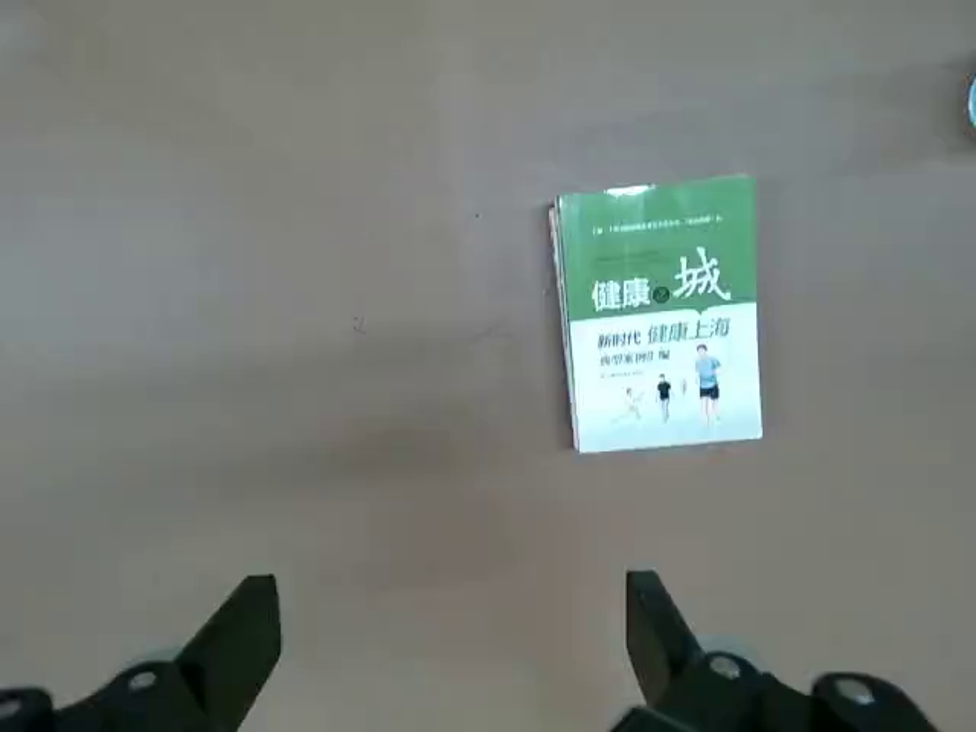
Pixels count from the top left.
Query: I'm teleoperating. How do I nudge the gripper in its own frame to get to the green-and-white book? A rough figure will do.
Result: Right by 161 mm, up by 60 mm, forward by 392 mm.
